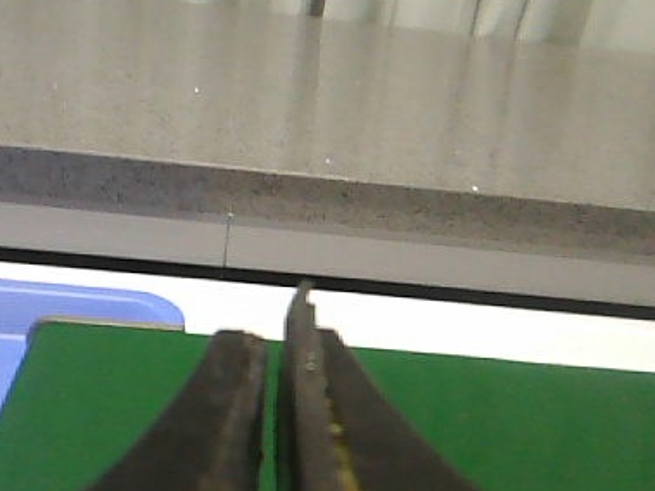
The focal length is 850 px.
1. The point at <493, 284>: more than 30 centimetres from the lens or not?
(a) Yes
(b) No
(a)
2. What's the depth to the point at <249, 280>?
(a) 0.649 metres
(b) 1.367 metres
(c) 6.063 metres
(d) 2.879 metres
(a)
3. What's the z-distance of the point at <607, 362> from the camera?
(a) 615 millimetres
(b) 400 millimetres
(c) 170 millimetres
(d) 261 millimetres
(a)
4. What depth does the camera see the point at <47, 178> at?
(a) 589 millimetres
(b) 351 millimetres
(a)
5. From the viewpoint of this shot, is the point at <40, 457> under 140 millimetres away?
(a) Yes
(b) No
(b)
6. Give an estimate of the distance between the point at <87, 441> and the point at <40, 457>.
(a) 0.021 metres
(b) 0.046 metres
(a)
